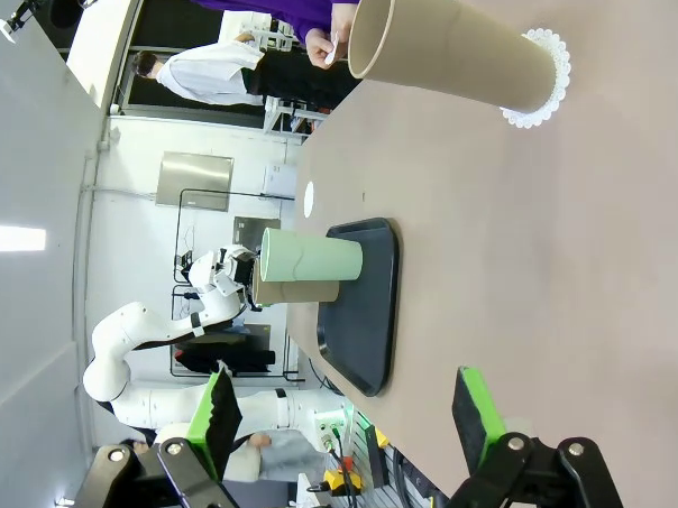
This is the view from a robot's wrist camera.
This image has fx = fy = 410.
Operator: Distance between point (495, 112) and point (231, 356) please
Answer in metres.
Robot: 4.207
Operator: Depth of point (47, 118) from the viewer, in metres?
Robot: 2.534
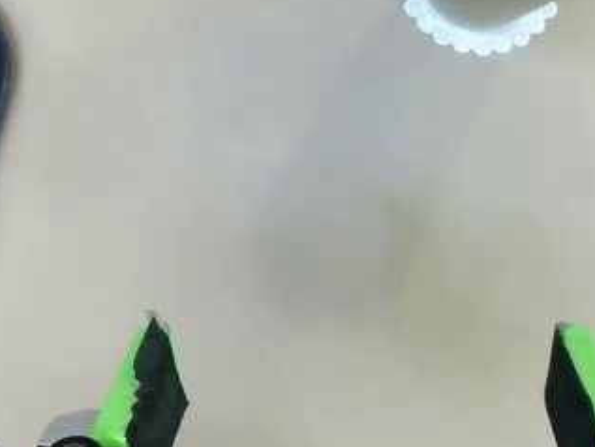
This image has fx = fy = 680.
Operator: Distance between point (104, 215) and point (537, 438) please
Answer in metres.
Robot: 0.293
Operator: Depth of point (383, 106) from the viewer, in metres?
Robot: 0.372
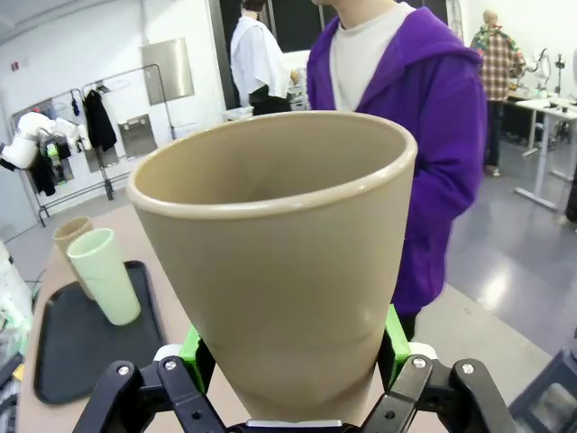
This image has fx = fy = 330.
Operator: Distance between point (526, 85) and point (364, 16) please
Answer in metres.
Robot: 5.009
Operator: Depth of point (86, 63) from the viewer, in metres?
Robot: 3.004
